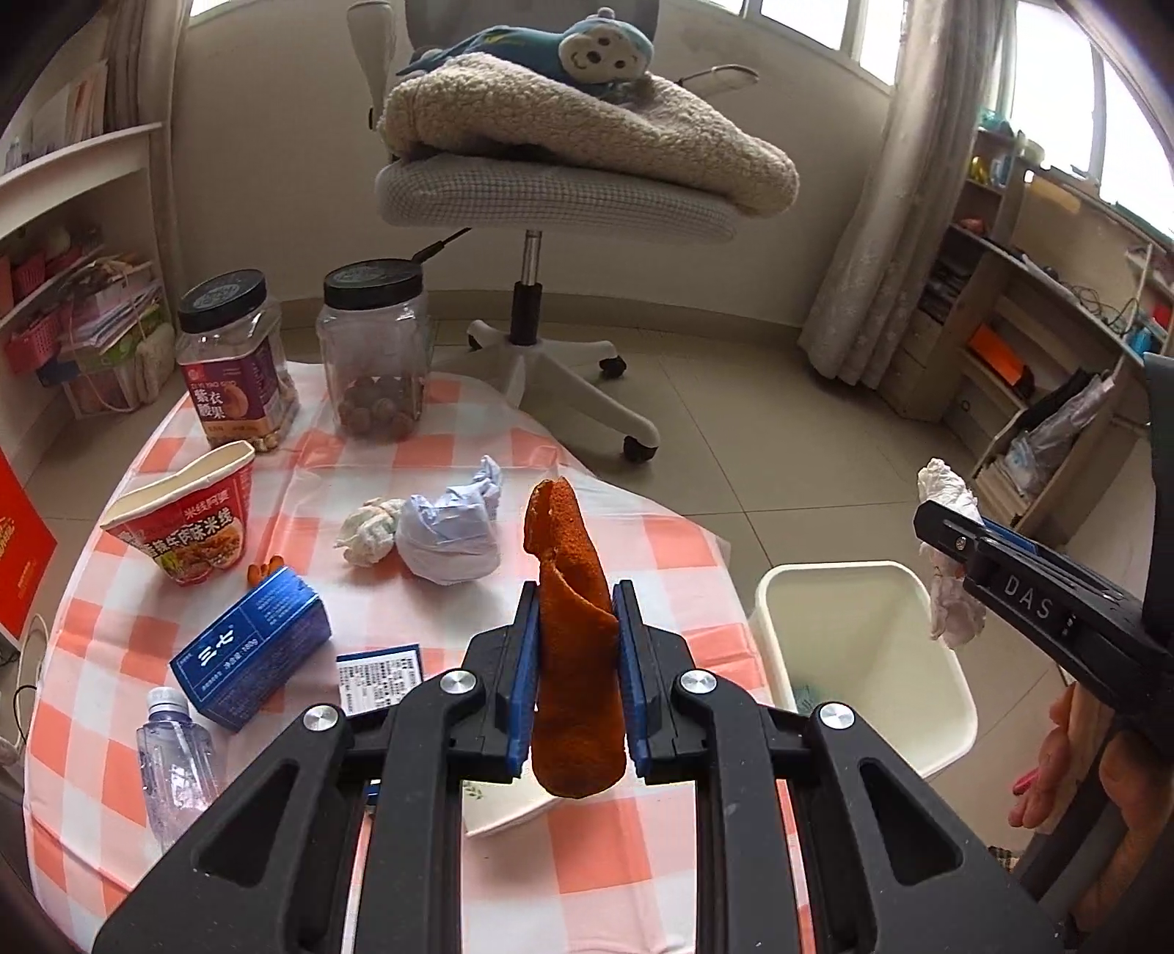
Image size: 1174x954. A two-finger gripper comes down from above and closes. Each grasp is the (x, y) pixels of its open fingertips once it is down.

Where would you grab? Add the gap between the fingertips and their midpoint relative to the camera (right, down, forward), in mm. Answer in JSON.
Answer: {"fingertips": [[410, 492], [444, 587]], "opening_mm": 87, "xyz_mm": [-103, 34, 292]}

